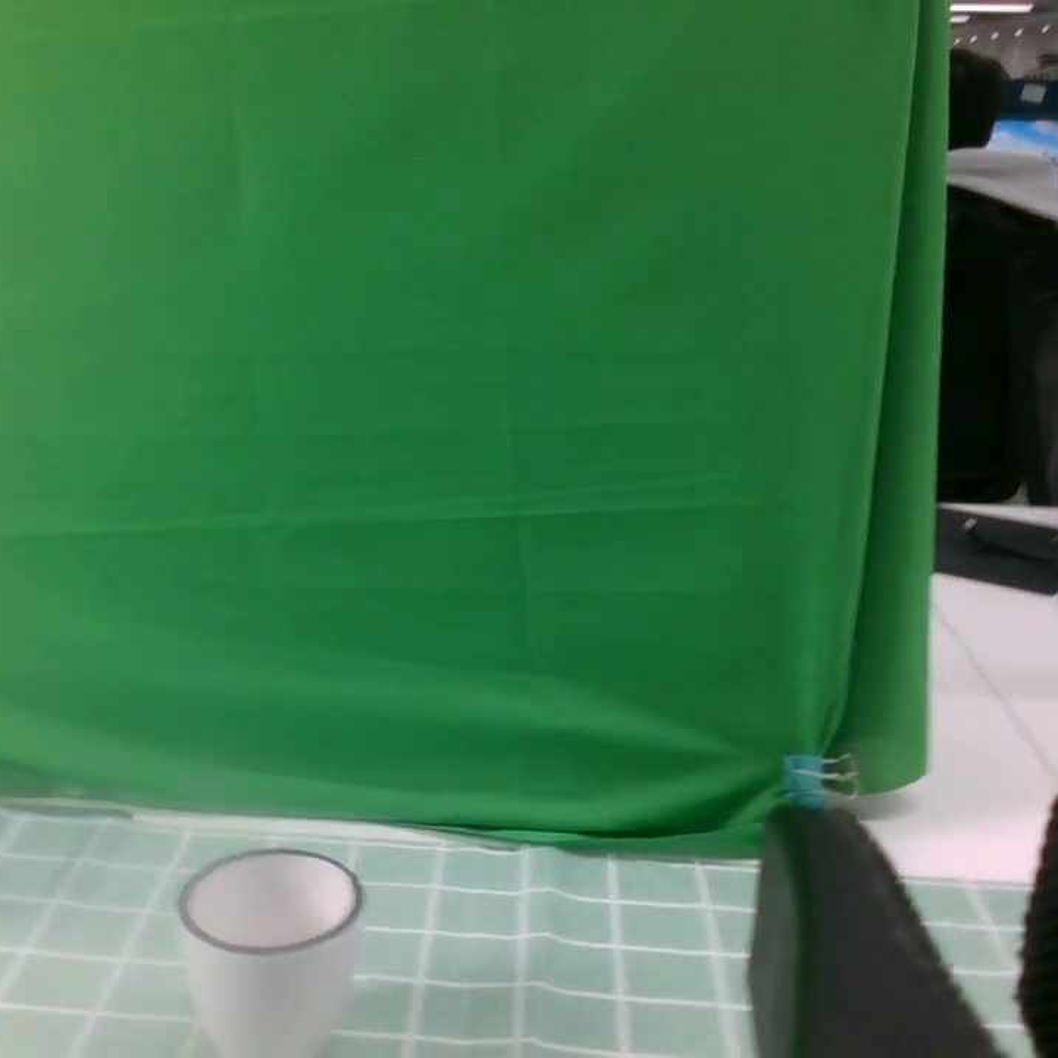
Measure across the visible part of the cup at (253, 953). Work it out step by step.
Real span ≈ 6.9 cm
Endpoints: (184, 953), (356, 953)
Span in the image = 356 - 184 = 172 px
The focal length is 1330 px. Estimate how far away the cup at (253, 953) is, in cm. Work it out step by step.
Distance from the camera = focal length × real span / span in the image = 1330 × 6.9 / 172 = 53.4 cm
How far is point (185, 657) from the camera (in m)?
0.761
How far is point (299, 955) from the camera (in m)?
0.532
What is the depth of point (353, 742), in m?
0.767
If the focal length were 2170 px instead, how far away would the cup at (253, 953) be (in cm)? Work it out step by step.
Distance from the camera = focal length × real span / span in the image = 2170 × 6.9 / 172 = 87.1 cm
